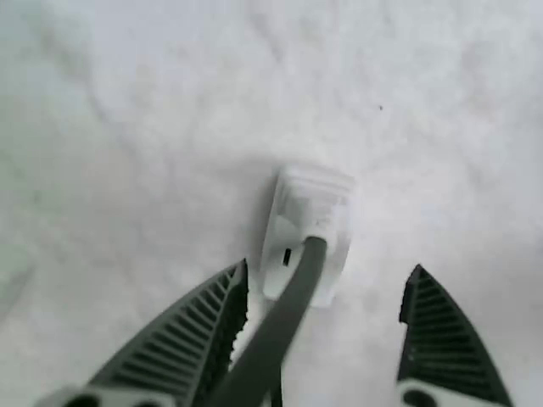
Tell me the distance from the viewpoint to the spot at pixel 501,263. The spot at pixel 501,263 appears at a camera distance of 16.0 centimetres.
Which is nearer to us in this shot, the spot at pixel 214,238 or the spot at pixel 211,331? Of the spot at pixel 214,238 and the spot at pixel 211,331, nearest the camera position is the spot at pixel 211,331.
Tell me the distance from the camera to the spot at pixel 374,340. The spot at pixel 374,340 has a depth from the camera of 16.7 centimetres.
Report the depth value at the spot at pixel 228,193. The scene depth at the spot at pixel 228,193 is 15.4 centimetres.
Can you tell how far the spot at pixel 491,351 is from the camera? The spot at pixel 491,351 is at a depth of 16.8 centimetres.
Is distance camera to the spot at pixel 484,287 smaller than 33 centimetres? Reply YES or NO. YES.
